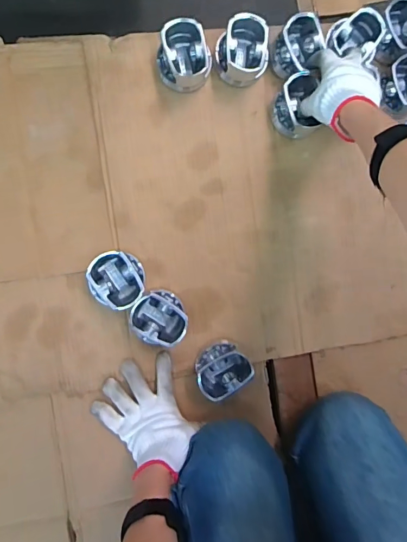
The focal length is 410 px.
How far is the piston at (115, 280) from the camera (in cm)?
55.6
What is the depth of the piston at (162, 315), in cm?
56.4
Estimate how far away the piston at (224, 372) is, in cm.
58.1
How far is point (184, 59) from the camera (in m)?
0.53
